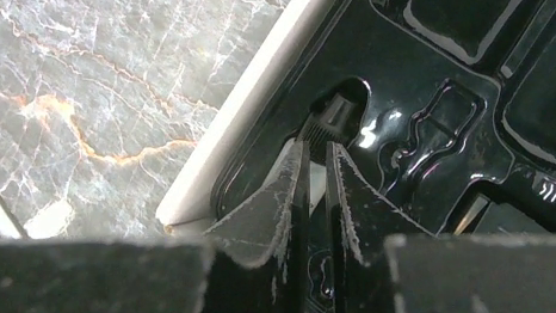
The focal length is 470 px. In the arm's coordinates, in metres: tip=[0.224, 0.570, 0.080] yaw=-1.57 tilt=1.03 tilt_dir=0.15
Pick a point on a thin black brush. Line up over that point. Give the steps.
Thin black brush: at (335, 117)
Where the gripper would land: (323, 154)
Error right in the picture ≈ 0.005 m
Error up in the picture ≈ 0.012 m
Picture right, in the arm's axes = (cos(yaw), sin(yaw)) = (cos(-1.57), sin(-1.57)) = (0.001, -1.000)
Picture up, in the arm's axes = (-sin(yaw), cos(yaw)) = (1.000, 0.001)
Move = error right × picture right + error up × picture up = 0.005 × (0.001, -1.000) + 0.012 × (1.000, 0.001) = (0.012, -0.005) m
Target = tip + move = (0.224, 0.570) + (0.012, -0.005) = (0.236, 0.565) m
Length of the move = √(0.012² + (-0.005)²) = 0.013 m
Lined up before moving (within 0.02 m)? 0.013 < 0.02, so yes
